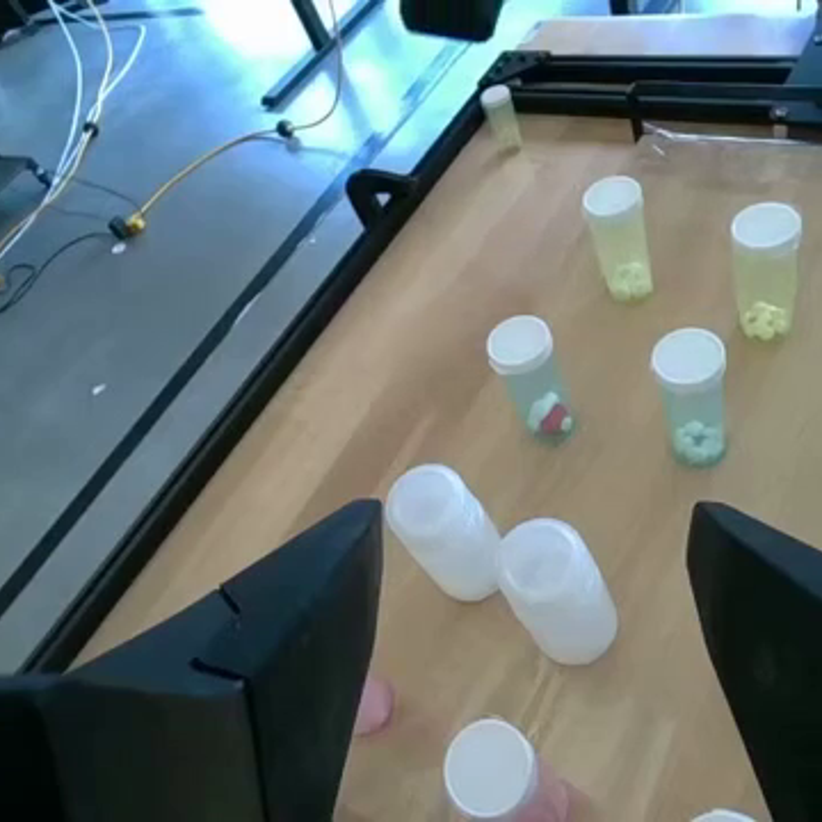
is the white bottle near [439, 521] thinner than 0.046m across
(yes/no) yes
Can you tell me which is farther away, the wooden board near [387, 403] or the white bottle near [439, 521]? the wooden board
